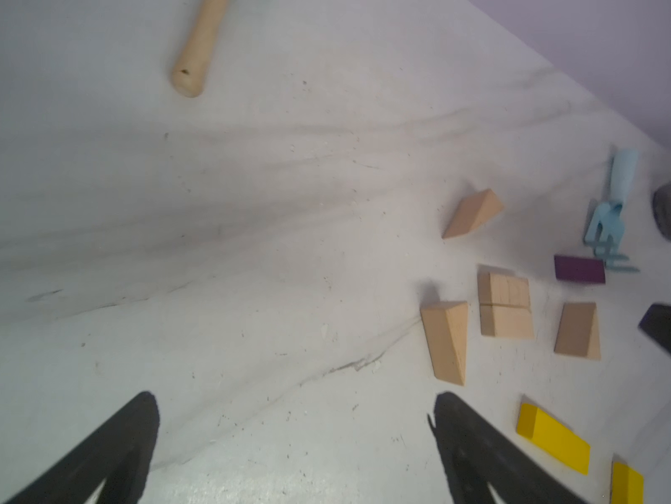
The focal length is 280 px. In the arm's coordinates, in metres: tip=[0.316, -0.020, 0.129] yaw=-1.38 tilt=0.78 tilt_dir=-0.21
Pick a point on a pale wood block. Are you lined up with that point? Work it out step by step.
Pale wood block: at (444, 317)
Where the gripper would land if it went straight down: (241, 363)
Offset right in the picture ~ 0.165 m
Offset up in the picture ~ 0.029 m
Picture right, in the arm's axes = (cos(yaw), sin(yaw)) = (cos(-1.38), sin(-1.38)) = (0.190, -0.982)
Picture up, in the arm's axes = (-sin(yaw), cos(yaw)) = (0.982, 0.190)
Move = offset right * picture right + offset up * picture up = 0.165 * (0.190, -0.982) + 0.029 * (0.982, 0.190) = (0.060, -0.157) m
Target = tip + move = (0.316, -0.020) + (0.060, -0.157) = (0.376, -0.177) m
Distance to move = sqrt(0.060**2 + (-0.157)**2) = 0.168 m
Lined up (within 0.02 m)? 0.168 >= 0.02, so no
